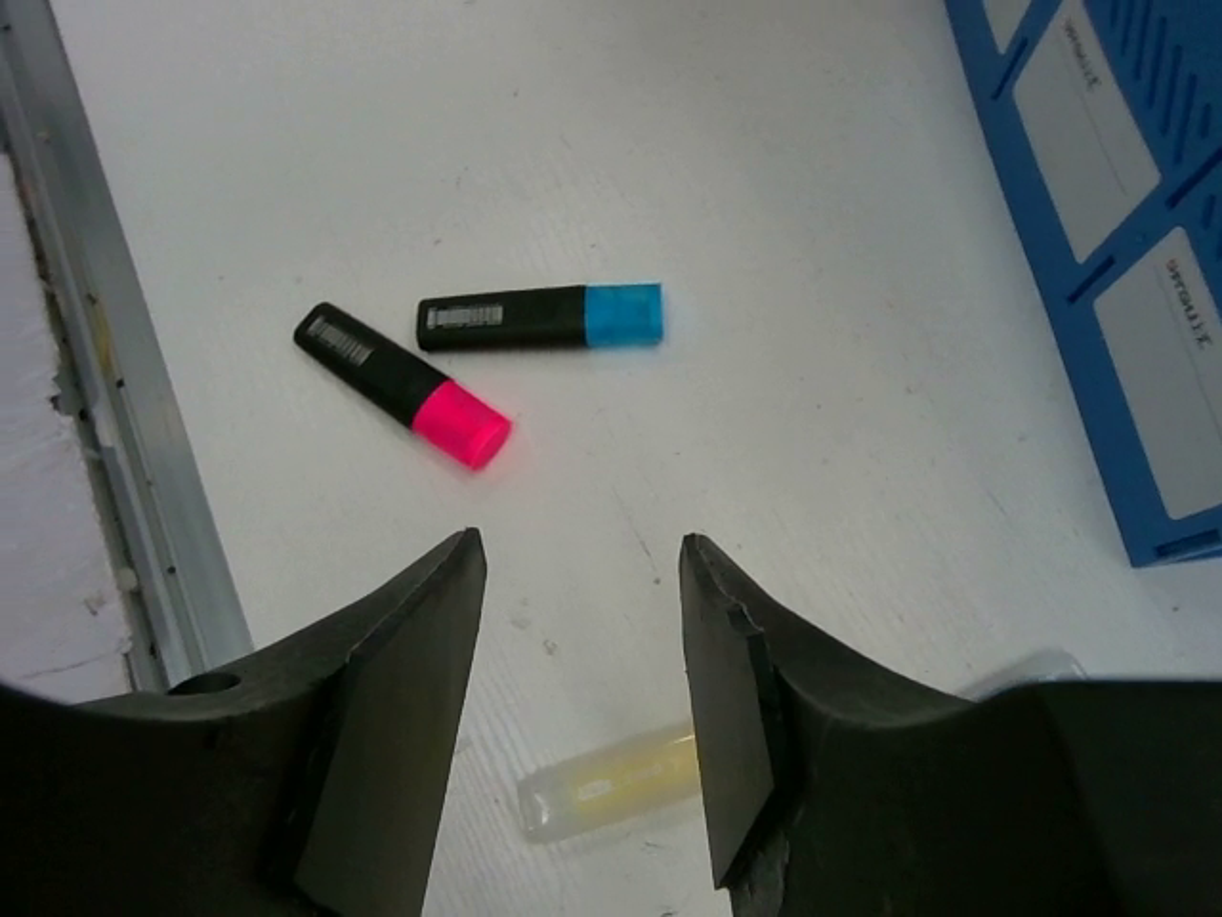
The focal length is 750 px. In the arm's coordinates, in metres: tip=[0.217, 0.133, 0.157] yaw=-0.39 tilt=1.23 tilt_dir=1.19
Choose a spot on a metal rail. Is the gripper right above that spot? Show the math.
Metal rail: pixel (96, 383)
Where the gripper would land: (605, 638)
Error right in the image ≈ -0.237 m
Error up in the image ≈ 0.117 m
Image right, in the arm's axes = (cos(yaw), sin(yaw)) = (cos(-0.39), sin(-0.39)) = (0.925, -0.380)
Image up, in the arm's axes = (-sin(yaw), cos(yaw)) = (0.380, 0.925)
Move = error right · image right + error up · image up = -0.237 · (0.925, -0.380) + 0.117 · (0.380, 0.925) = (-0.175, 0.198) m
Goal = tip + move = (0.217, 0.133) + (-0.175, 0.198) = (0.042, 0.331) m
Length of the move = √((-0.175)² + 0.198²) = 0.264 m
Lined up (within 0.02 m)? 0.264 ≥ 0.02, so no
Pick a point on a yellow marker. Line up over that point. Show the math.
Yellow marker: pixel (611, 784)
Where the gripper would land: (605, 638)
Error right in the image ≈ 0.003 m
Error up in the image ≈ -0.051 m
Image right, in the arm's axes = (cos(yaw), sin(yaw)) = (cos(-0.39), sin(-0.39)) = (0.925, -0.380)
Image up, in the arm's axes = (-sin(yaw), cos(yaw)) = (0.380, 0.925)
Move = error right · image right + error up · image up = 0.003 · (0.925, -0.380) + (-0.051) · (0.380, 0.925) = (-0.017, -0.048) m
Goal = tip + move = (0.217, 0.133) + (-0.017, -0.048) = (0.200, 0.085) m
Length of the move = √((-0.017)² + (-0.048)²) = 0.051 m
Lined up before moving (within 0.02 m)? 0.051 ≥ 0.02, so no
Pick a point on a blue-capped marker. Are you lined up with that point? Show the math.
Blue-capped marker: pixel (545, 316)
Where the gripper would land: (605, 638)
Error right in the image ≈ -0.026 m
Error up in the image ≈ 0.130 m
Image right, in the arm's axes = (cos(yaw), sin(yaw)) = (cos(-0.39), sin(-0.39)) = (0.925, -0.380)
Image up, in the arm's axes = (-sin(yaw), cos(yaw)) = (0.380, 0.925)
Move = error right · image right + error up · image up = -0.026 · (0.925, -0.380) + 0.130 · (0.380, 0.925) = (0.025, 0.130) m
Goal = tip + move = (0.217, 0.133) + (0.025, 0.130) = (0.242, 0.263) m
Length of the move = √(0.025² + 0.130²) = 0.132 m
Lined up (within 0.02 m)? 0.132 ≥ 0.02, so no
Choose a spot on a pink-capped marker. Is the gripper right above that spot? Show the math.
Pink-capped marker: pixel (405, 386)
Where the gripper would land: (605, 638)
Error right in the image ≈ -0.082 m
Error up in the image ≈ 0.099 m
Image right, in the arm's axes = (cos(yaw), sin(yaw)) = (cos(-0.39), sin(-0.39)) = (0.925, -0.380)
Image up, in the arm's axes = (-sin(yaw), cos(yaw)) = (0.380, 0.925)
Move = error right · image right + error up · image up = -0.082 · (0.925, -0.380) + 0.099 · (0.380, 0.925) = (-0.038, 0.123) m
Goal = tip + move = (0.217, 0.133) + (-0.038, 0.123) = (0.179, 0.256) m
Length of the move = √((-0.038)² + 0.123²) = 0.129 m
Lined up (within 0.02 m)? 0.129 ≥ 0.02, so no
